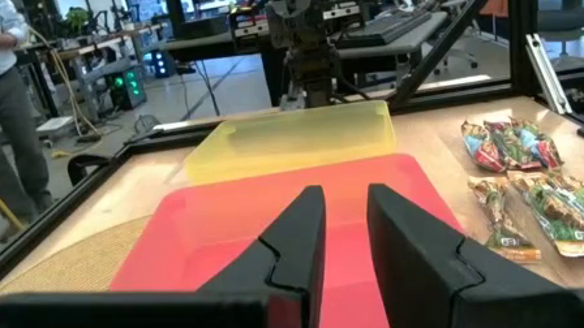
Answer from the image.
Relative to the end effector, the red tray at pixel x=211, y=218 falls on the left.
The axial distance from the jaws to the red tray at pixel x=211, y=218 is 28.9 cm.
